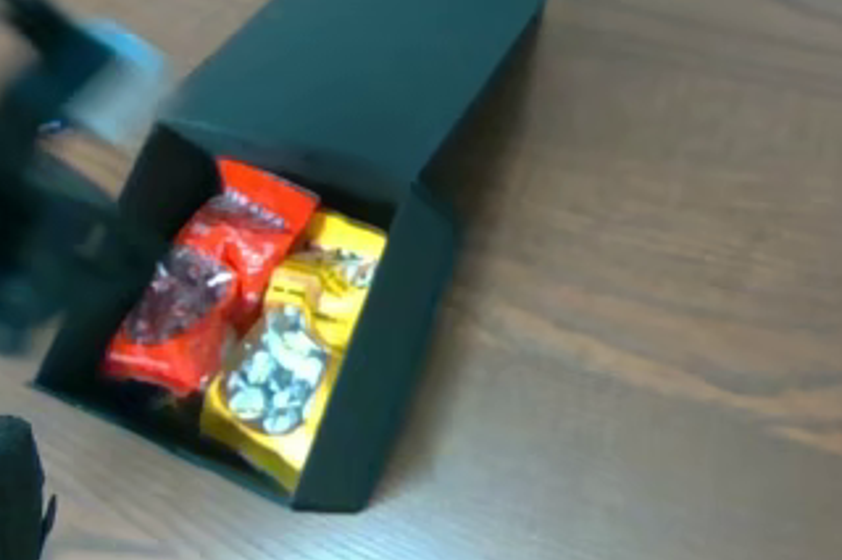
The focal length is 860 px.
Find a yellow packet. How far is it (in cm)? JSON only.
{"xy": [269, 393], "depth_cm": 46.9}
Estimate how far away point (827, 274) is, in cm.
45.4
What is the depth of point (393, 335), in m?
0.476
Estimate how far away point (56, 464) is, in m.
0.577
